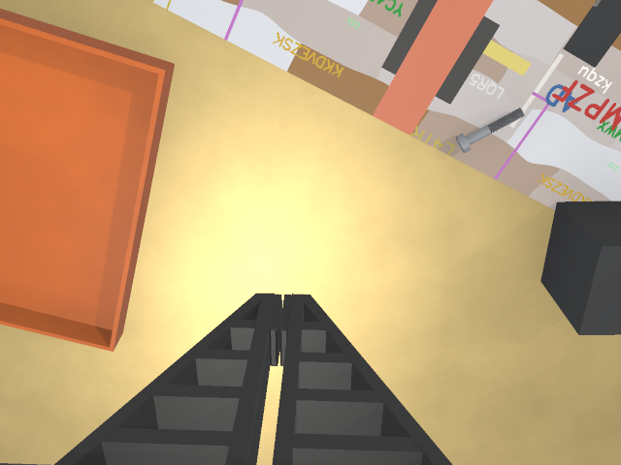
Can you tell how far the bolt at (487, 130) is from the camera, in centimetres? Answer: 25.9 cm
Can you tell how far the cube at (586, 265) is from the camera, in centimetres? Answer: 25.3 cm
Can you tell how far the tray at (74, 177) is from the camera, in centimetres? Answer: 27.8 cm
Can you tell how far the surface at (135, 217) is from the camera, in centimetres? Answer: 27.1 cm
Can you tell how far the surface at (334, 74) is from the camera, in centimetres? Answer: 25.5 cm
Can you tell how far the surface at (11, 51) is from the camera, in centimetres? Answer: 24.9 cm
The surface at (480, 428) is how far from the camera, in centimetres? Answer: 36.1 cm
